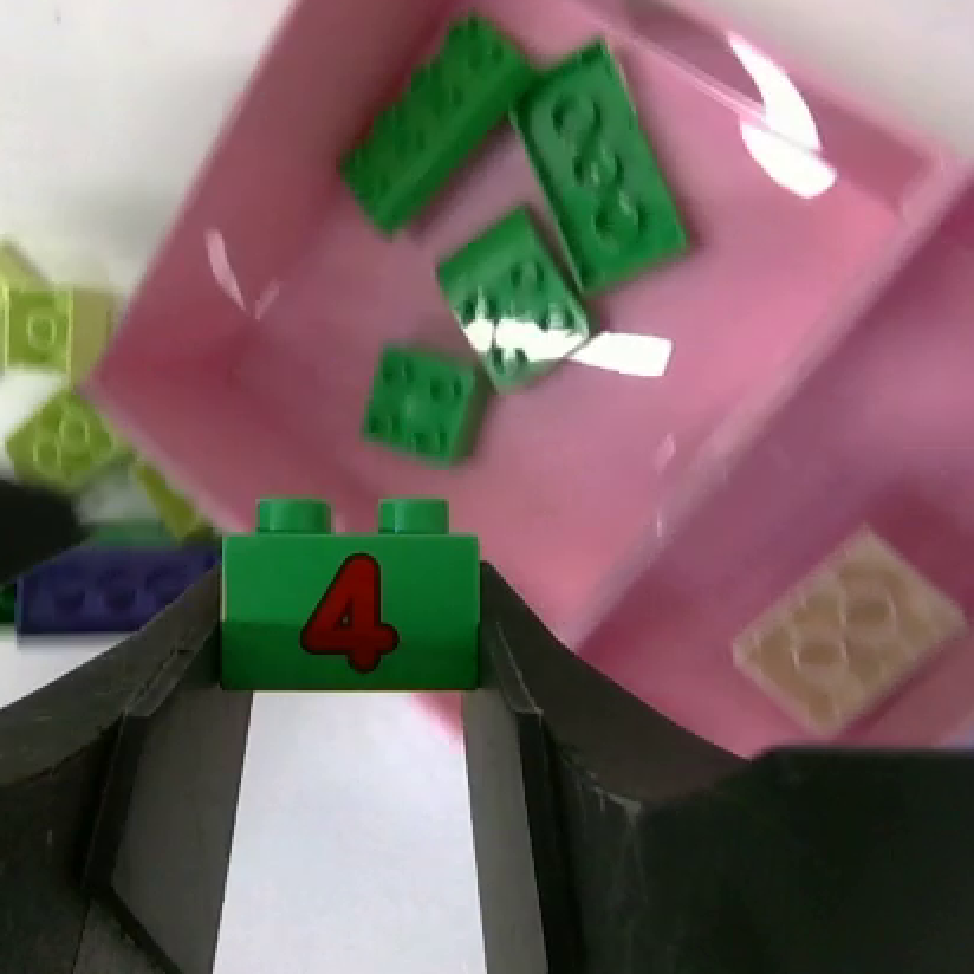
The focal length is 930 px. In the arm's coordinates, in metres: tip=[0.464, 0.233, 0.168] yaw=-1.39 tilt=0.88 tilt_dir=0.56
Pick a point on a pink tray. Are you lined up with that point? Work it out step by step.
Pink tray: at (885, 346)
Where the gripper would land, going straight down: (576, 496)
Error right in the picture: about 0.082 m
Error up in the picture: about 0.045 m
Picture right, in the arm's axes = (cos(yaw), sin(yaw)) = (cos(-1.39), sin(-1.39)) = (0.180, -0.984)
Picture up, in the arm's axes = (-sin(yaw), cos(yaw)) = (0.984, 0.180)
Move = error right * picture right + error up * picture up = 0.082 * (0.180, -0.984) + 0.045 * (0.984, 0.180) = (0.059, -0.073) m
Target = tip + move = (0.464, 0.233) + (0.059, -0.073) = (0.523, 0.160) m
Distance to move = sqrt(0.059^2 + (-0.073)^2) = 0.094 m
Lined up (within 0.02 m)? 0.094 >= 0.02, so no
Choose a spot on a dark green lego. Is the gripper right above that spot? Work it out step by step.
Dark green lego: at (429, 133)
Where the gripper would land, going straight down: (576, 496)
Error right in the picture: about -0.039 m
Error up in the picture: about 0.107 m
Picture right, in the arm's axes = (cos(yaw), sin(yaw)) = (cos(-1.39), sin(-1.39)) = (0.180, -0.984)
Picture up, in the arm's axes = (-sin(yaw), cos(yaw)) = (0.984, 0.180)
Move = error right * picture right + error up * picture up = -0.039 * (0.180, -0.984) + 0.107 * (0.984, 0.180) = (0.098, 0.058) m
Target = tip + move = (0.464, 0.233) + (0.098, 0.058) = (0.562, 0.291) m
Distance to move = sqrt(0.098^2 + 0.058^2) = 0.114 m
Lined up (within 0.02 m)? 0.114 >= 0.02, so no
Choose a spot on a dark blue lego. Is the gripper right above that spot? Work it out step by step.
Dark blue lego: at (98, 589)
Where the gripper would land, going straight down: (576, 496)
Error right in the picture: about -0.144 m
Error up in the picture: about -0.033 m
Picture right, in the arm's axes = (cos(yaw), sin(yaw)) = (cos(-1.39), sin(-1.39)) = (0.180, -0.984)
Picture up, in the arm's axes = (-sin(yaw), cos(yaw)) = (0.984, 0.180)
Move = error right * picture right + error up * picture up = -0.144 * (0.180, -0.984) + (-0.033) * (0.984, 0.180) = (-0.058, 0.136) m
Target = tip + move = (0.464, 0.233) + (-0.058, 0.136) = (0.406, 0.369) m
Distance to move = sqrt((-0.058)^2 + 0.136^2) = 0.148 m
Lined up (within 0.02 m)? 0.148 >= 0.02, so no
